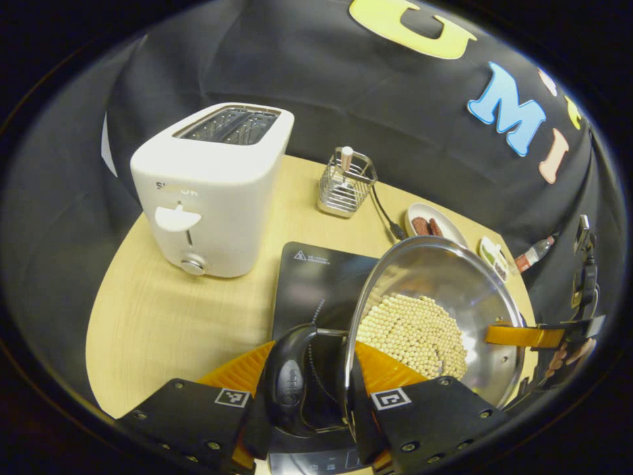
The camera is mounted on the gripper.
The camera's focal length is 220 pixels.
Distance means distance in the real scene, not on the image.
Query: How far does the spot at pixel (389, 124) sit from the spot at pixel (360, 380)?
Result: Approximately 508 mm
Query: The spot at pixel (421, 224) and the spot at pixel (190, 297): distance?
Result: Approximately 457 mm
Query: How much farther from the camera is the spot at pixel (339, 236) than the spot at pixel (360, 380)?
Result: Approximately 280 mm
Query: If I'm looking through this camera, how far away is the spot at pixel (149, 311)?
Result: Approximately 182 mm
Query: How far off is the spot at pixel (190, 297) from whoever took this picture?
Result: Approximately 218 mm
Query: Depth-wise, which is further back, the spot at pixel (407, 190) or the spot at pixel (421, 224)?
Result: The spot at pixel (407, 190)
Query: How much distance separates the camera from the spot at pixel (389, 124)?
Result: Approximately 394 mm
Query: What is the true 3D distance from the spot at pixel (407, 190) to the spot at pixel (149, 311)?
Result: Approximately 655 mm
